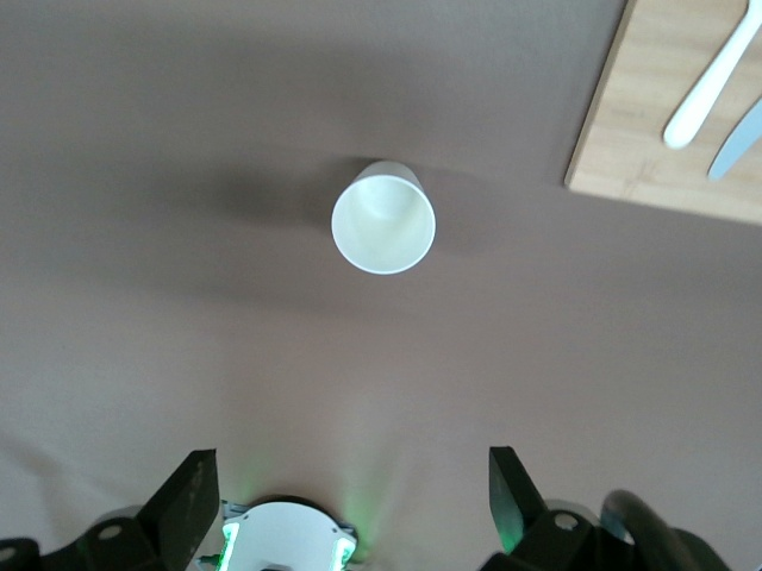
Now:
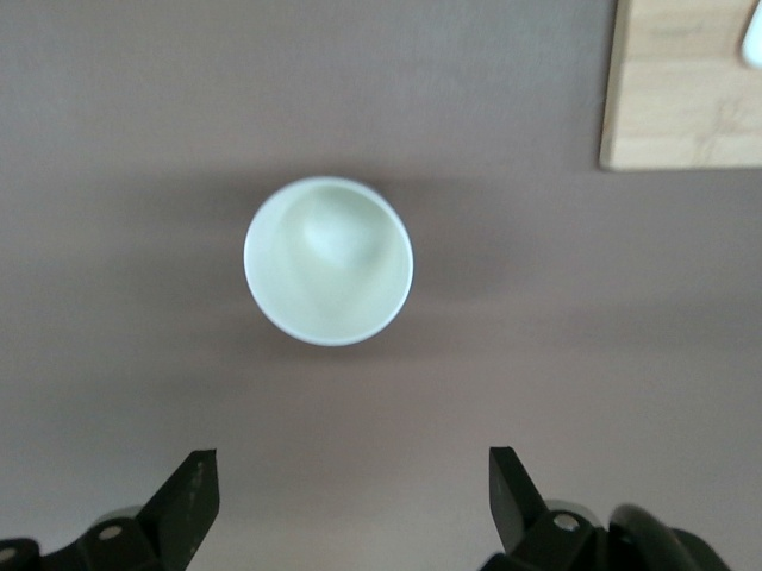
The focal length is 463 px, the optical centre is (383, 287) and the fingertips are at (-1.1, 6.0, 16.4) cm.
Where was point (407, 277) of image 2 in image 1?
[430, 237]
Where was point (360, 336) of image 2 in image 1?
[393, 270]
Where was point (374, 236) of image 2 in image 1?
[405, 203]
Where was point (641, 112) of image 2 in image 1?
[595, 158]
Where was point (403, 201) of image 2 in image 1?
[429, 182]
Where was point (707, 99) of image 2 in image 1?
[637, 158]
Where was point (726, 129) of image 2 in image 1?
[645, 179]
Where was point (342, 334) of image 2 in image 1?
[382, 268]
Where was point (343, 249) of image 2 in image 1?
[382, 209]
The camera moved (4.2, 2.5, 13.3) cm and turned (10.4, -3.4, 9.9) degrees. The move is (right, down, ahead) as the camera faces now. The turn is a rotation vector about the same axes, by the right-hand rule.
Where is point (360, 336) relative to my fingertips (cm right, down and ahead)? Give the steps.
Same point in image 1: (393, 270)
Lens distortion: small
Without the rotation = (393, 270) rotated by (-10.4, 3.4, -9.9) degrees = (425, 350)
Parallax in x = 425 - 360 = 65 px
Pixels from centre = 425 - 383 = 42 px
Depth = (focal length · move right - pixels from centre · move ahead) / parallax = (463 · 4.2 - 42 · 13.3) / 65 = (1944.6 - 558.6) / 65 = 1386 / 65 = 21.3 cm
Right of the camera = (x - centre x) · depth / focal length = (360 - 383) · 21.3 / 463 = -1.1 cm
Down from the camera = (y - centre y) · depth / focal length = (336 - 287) · 21.3 / 463 = 2.3 cm
Offset = (right, down, depth) - fingertips = (-1.1, 2.3, 21.3) - (-1.1, 6.0, 16.4) = (0.0, -3.7, 4.9) cm
Between the fingers? no
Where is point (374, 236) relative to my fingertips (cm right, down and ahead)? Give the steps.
Same point in image 1: (405, 203)
Lens distortion: small
Without the rotation = (405, 203) rotated by (-10.4, 3.4, -9.9) degrees = (425, 283)
Parallax in x = 425 - 374 = 51 px
Pixels from centre = 425 - 383 = 42 px
Depth = (focal length · move right - pixels from centre · move ahead) / parallax = (463 · 4.2 - 42 · 13.3) / 51 = (1944.6 - 558.6) / 51 = 1386 / 51 = 27.2 cm
Right of the camera = (x - centre x) · depth / focal length = (374 - 383) · 27.2 / 463 = -0.5 cm
Down from the camera = (y - centre y) · depth / focal length = (236 - 287) · 27.2 / 463 = -3.0 cm
Offset = (right, down, depth) - fingertips = (-0.5, -3.0, 27.2) - (-1.1, 6.0, 16.4) = (0.6, -9.0, 10.8) cm
Between the fingers? no
